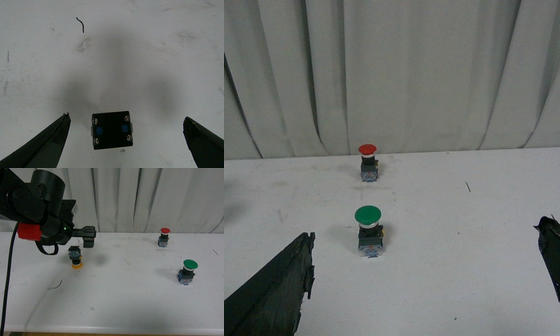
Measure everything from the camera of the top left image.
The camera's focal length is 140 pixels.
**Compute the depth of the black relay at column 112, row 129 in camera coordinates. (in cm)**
approximately 11.6cm

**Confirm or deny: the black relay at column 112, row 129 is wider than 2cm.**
yes

